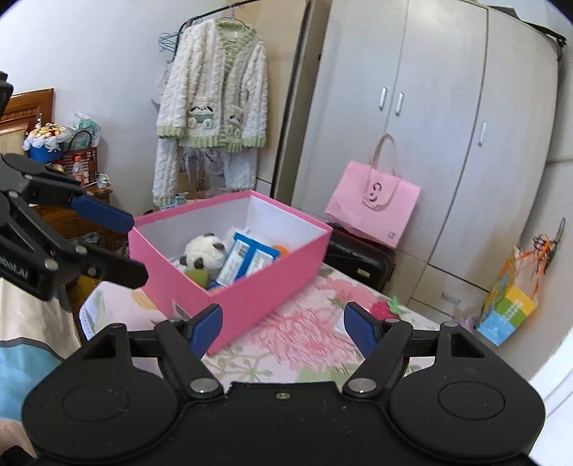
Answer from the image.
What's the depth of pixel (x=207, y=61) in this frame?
37.1 inches

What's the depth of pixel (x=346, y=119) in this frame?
40.8 inches

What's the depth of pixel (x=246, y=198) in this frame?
22.4 inches

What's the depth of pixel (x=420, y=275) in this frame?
42.7 inches

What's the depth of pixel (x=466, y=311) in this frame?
39.4 inches

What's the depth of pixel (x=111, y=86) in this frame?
43.1 inches

